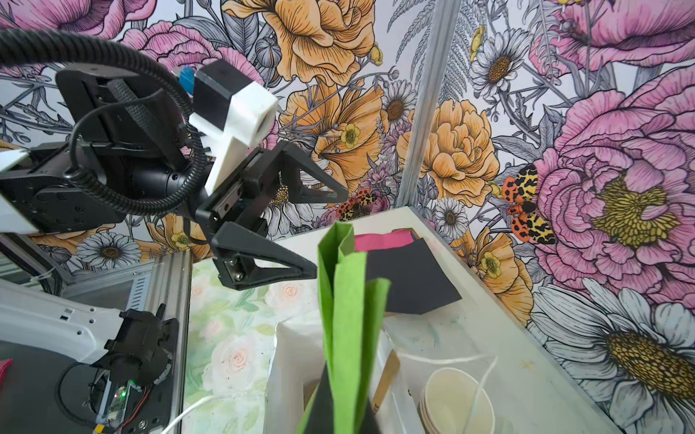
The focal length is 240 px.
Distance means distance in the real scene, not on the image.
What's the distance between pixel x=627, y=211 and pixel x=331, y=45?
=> 603 mm.
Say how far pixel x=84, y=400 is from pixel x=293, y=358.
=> 428 mm.
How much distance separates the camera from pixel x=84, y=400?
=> 442 mm.
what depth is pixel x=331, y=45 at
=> 535 mm.
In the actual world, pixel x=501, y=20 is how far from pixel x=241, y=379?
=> 839 mm.
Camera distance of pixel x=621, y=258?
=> 390 mm.
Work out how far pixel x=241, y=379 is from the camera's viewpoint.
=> 476 mm.
